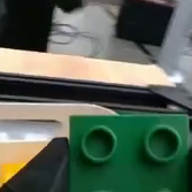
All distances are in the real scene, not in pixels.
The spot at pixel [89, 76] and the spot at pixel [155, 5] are 2838 millimetres apart.
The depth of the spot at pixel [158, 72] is 599 millimetres.
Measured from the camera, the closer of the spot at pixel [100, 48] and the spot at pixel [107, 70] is the spot at pixel [107, 70].
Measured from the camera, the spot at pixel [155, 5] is 3209 millimetres away.
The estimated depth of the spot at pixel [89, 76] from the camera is 519 millimetres.
